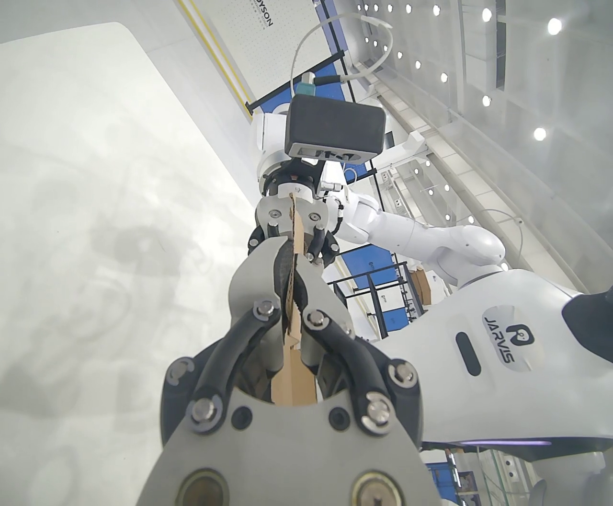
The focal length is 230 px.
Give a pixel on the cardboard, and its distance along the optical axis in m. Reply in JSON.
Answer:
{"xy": [293, 269], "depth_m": 0.117}

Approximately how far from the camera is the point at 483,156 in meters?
4.098

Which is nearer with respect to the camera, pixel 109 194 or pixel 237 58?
pixel 109 194

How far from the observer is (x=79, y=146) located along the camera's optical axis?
275 millimetres

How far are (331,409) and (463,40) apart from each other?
18.958 ft

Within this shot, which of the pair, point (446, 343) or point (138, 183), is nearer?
point (138, 183)

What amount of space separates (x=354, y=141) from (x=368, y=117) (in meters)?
0.018

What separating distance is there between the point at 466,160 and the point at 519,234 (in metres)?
1.793

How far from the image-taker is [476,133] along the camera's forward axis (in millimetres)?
4052

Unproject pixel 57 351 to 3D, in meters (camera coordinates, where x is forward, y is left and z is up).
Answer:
(0.202, 0.226, -0.091)

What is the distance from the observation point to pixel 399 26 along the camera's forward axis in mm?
4685

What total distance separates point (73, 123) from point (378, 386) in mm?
429

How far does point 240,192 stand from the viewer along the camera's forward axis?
0.668 metres

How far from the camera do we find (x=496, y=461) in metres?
3.587

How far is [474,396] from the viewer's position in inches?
13.07

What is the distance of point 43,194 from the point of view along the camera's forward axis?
0.226m

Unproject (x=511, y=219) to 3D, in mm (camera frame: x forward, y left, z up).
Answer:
(3886, -3908, 676)

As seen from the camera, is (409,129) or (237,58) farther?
(409,129)
